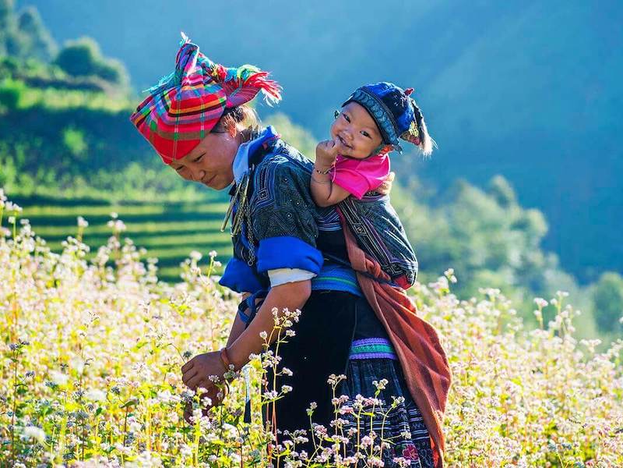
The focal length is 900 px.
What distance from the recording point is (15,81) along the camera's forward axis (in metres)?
40.6

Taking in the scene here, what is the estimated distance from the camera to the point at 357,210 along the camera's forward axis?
3138 mm

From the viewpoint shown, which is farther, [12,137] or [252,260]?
[12,137]

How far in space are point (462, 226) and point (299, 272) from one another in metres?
72.2

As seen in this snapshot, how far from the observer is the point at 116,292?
5713 mm

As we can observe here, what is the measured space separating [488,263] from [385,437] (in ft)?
238

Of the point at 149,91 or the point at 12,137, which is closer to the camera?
the point at 149,91

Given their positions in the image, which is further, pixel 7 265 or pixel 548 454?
pixel 7 265

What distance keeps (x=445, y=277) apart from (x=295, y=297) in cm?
207

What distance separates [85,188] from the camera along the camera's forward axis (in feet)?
116

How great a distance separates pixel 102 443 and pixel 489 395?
1650 millimetres

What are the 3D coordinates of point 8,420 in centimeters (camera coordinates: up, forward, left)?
(-77, 372, 125)

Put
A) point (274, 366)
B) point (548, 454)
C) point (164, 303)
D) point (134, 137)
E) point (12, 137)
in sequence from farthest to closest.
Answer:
point (134, 137) → point (12, 137) → point (164, 303) → point (548, 454) → point (274, 366)

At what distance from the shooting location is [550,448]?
3342 mm

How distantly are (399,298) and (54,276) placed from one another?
2.93 meters

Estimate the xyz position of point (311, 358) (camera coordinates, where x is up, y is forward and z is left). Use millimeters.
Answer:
(-433, 3133, 1)

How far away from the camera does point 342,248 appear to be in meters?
3.18

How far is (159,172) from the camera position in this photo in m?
41.5

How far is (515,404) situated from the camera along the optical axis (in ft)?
14.5

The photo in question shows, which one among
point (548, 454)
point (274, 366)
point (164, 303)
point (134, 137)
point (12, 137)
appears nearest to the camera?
point (274, 366)

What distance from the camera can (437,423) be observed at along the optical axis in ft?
10.3

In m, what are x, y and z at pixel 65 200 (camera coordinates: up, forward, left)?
(1.25, 33.17, 9.09)

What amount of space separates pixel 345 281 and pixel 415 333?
12.5 inches
